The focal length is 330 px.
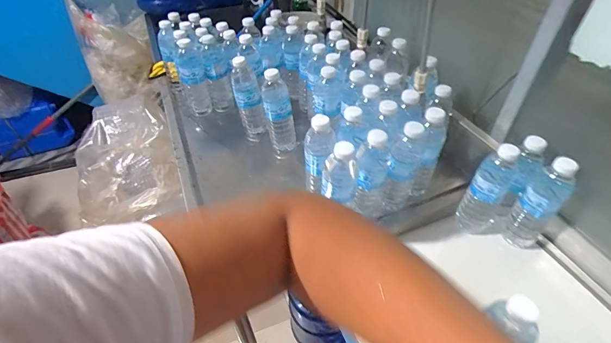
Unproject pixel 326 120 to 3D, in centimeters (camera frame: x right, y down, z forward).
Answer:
(3.6, -8.7, 56.6)

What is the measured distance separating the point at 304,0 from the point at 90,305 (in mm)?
1208

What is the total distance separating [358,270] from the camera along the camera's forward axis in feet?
0.670

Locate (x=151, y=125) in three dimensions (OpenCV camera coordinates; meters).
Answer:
(-0.543, -0.164, 1.175)

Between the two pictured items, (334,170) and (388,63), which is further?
(388,63)

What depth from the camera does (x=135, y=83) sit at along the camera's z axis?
164.9 cm

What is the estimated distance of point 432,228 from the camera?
696mm

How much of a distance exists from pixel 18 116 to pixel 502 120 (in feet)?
7.214

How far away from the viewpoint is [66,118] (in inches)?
71.21

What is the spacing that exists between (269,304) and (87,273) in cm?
133.5

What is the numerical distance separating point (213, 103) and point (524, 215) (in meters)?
0.788

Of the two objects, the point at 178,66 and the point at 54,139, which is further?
the point at 54,139

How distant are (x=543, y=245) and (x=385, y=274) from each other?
611 millimetres

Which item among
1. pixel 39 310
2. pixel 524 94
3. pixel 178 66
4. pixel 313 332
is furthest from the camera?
pixel 313 332

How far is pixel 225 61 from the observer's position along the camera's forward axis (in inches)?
35.57

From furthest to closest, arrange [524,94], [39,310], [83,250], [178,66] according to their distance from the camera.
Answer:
[178,66] → [524,94] → [83,250] → [39,310]

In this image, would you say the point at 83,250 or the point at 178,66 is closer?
the point at 83,250

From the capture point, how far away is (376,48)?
2.824 feet

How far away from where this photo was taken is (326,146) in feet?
1.981

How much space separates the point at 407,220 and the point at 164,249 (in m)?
0.561

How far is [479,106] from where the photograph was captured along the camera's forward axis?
729mm

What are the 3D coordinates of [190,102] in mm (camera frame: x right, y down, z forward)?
(-328, -198, 952)

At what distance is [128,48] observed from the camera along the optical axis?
4.874 feet
